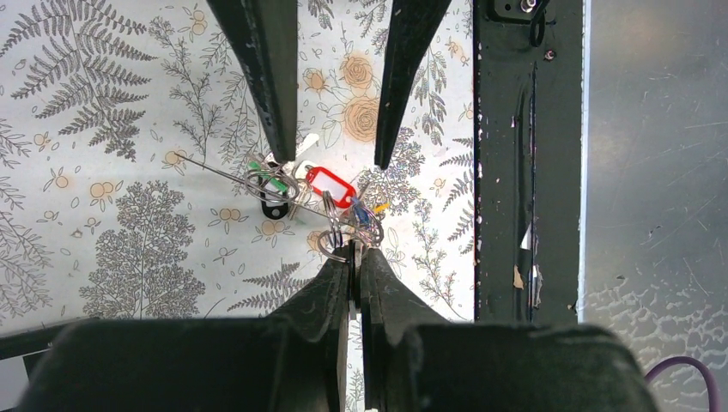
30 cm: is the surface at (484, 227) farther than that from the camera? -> Yep.
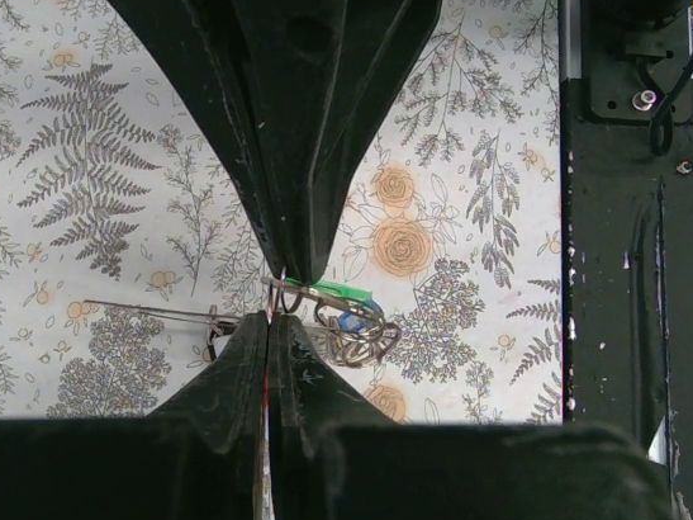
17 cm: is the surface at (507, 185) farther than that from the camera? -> Yep.
